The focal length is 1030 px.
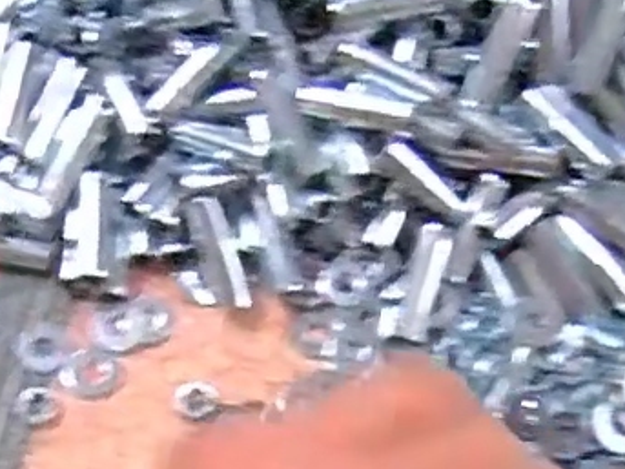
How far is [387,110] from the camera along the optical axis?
1.213ft

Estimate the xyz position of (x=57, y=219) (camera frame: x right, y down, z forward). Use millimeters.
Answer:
(-91, -5, 365)

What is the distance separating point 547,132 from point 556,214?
0.030m

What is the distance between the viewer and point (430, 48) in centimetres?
38.3

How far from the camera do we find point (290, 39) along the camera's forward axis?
14.87 inches

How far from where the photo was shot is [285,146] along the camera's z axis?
0.371 m

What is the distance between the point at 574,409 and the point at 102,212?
0.177 metres

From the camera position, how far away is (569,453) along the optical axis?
1.167ft

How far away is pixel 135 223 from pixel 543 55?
0.162 metres

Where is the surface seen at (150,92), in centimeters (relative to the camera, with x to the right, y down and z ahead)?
(-6.0, -5.3, 37.8)

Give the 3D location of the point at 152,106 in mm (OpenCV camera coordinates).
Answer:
(-59, -47, 375)

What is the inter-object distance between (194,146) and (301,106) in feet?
0.141

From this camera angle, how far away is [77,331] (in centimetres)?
36.1

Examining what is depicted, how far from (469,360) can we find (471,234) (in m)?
0.046

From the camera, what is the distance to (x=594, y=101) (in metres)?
0.386

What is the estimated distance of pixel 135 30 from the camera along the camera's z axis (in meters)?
0.391

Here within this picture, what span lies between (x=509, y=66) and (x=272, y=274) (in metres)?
0.115

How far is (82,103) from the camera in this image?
0.386m
